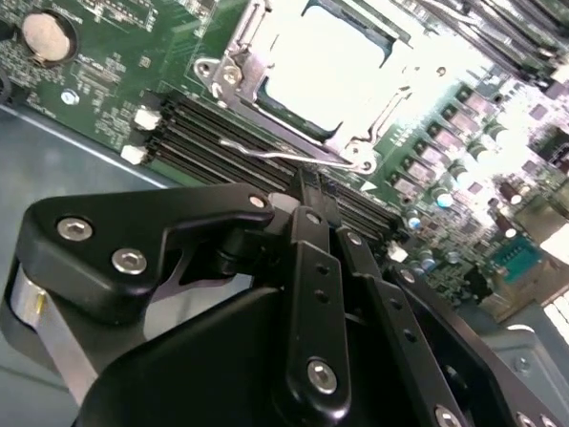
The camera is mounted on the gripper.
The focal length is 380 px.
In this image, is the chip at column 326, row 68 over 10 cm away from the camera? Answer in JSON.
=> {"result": true}
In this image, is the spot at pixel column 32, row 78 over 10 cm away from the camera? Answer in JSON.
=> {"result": true}
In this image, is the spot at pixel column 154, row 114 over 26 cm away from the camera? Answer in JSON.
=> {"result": false}
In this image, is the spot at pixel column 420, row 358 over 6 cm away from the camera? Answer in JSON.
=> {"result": true}
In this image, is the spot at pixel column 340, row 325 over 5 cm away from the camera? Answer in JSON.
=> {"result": true}
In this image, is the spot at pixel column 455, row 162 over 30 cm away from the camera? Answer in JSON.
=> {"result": false}
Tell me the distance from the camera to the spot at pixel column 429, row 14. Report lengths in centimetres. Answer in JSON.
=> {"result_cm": 16.1}
